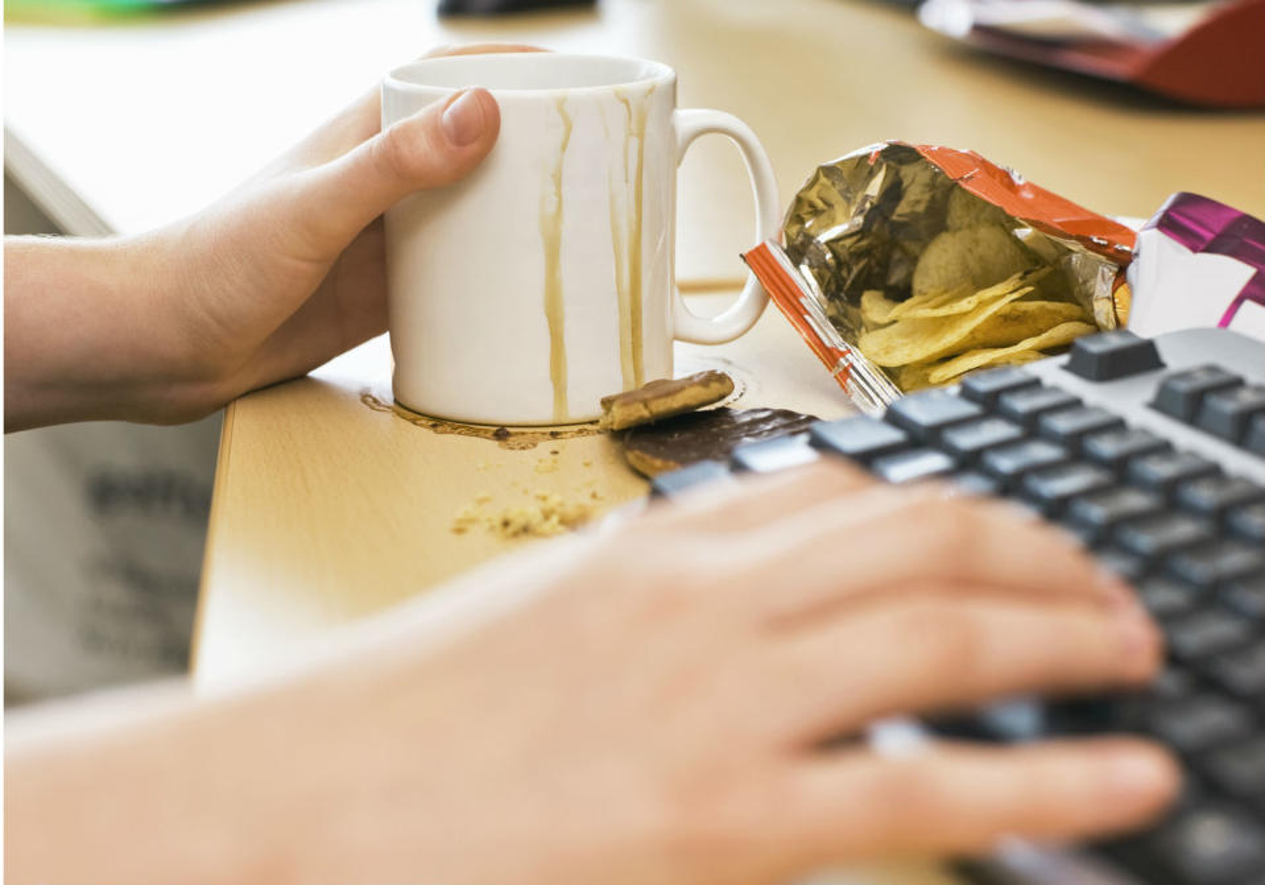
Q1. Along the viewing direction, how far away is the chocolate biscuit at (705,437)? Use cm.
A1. approximately 54.1 cm

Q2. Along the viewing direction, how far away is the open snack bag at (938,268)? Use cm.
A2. approximately 59.2 cm

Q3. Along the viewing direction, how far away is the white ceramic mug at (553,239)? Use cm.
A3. approximately 54.3 cm

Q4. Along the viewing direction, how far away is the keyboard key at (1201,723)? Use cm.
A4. approximately 38.0 cm

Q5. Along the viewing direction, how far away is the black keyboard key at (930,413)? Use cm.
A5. approximately 47.2 cm

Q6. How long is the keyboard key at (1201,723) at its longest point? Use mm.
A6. approximately 18 mm

